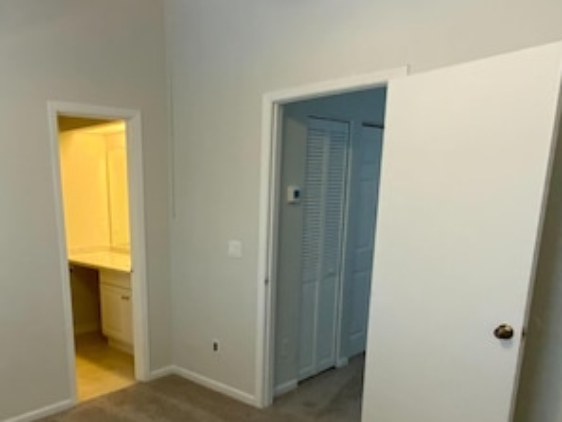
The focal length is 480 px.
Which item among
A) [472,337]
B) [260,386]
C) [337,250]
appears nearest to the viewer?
[472,337]

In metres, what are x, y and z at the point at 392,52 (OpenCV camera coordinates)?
(0.49, -0.73, 2.74)

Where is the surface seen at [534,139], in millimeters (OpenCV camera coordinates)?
(909, -231, 2189)

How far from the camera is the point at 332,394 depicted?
3542 millimetres

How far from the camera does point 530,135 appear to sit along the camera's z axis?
220 centimetres

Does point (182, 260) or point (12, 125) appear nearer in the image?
point (12, 125)

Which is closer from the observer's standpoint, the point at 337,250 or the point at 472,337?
the point at 472,337

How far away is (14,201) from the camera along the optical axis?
8.70 ft

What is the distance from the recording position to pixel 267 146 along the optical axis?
3.17 metres

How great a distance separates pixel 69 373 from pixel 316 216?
211cm

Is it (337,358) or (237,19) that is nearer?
(237,19)

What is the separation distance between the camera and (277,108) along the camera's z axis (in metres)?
3.16

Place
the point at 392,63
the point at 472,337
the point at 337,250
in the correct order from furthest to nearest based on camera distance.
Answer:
1. the point at 337,250
2. the point at 392,63
3. the point at 472,337

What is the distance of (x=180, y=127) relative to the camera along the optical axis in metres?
3.59

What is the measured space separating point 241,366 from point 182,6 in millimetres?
2530

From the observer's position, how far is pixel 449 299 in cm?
241

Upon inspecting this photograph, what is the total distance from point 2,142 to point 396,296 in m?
2.35

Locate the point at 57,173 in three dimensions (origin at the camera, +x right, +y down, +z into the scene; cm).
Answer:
(-141, -24, 287)

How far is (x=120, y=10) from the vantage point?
3.28 metres

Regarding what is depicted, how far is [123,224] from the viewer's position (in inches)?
188

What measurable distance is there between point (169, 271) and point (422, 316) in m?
1.93

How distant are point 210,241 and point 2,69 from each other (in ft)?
5.62

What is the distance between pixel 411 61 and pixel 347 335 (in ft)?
7.76
